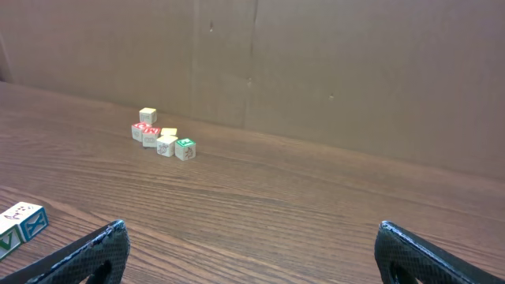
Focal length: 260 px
- the white block seen at (x=185, y=144) width estimate: 3.7 centimeters
